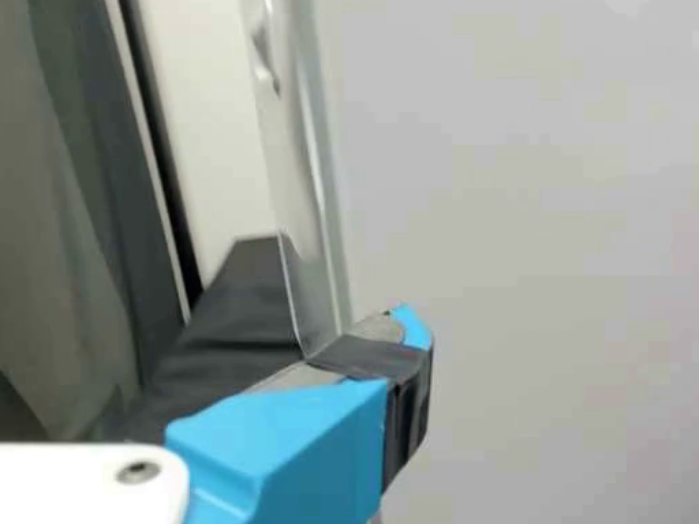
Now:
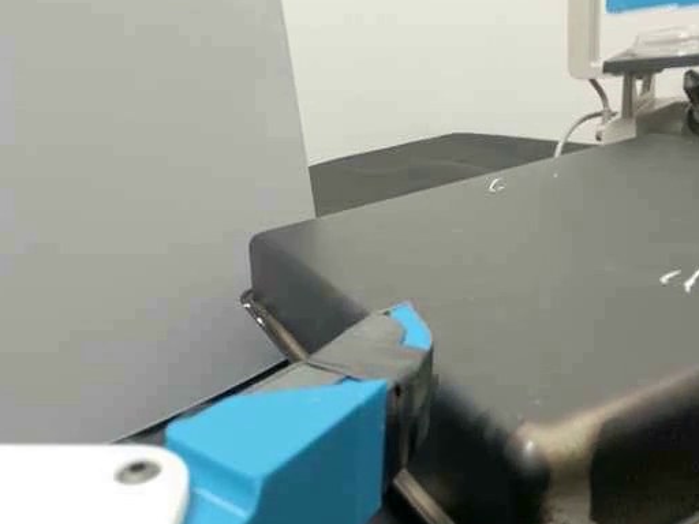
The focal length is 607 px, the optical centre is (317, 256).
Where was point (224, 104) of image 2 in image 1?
out of view
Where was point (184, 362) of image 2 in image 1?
[680, 517]
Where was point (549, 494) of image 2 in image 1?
out of view
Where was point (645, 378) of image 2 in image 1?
out of view
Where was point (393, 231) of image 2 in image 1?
out of view
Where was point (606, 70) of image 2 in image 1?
out of view
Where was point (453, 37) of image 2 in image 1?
out of view
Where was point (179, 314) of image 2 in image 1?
[692, 451]
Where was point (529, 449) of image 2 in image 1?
out of view
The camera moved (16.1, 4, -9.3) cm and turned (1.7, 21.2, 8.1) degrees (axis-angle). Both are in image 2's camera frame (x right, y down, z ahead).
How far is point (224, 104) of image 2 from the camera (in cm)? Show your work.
Match in image 1: out of view, so can't triangulate
Estimated depth ≈ 39.7 cm
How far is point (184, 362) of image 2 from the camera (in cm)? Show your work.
Match in image 1: (680, 517)
Lens distortion: too large to triangulate
Estimated depth ≈ 42.1 cm
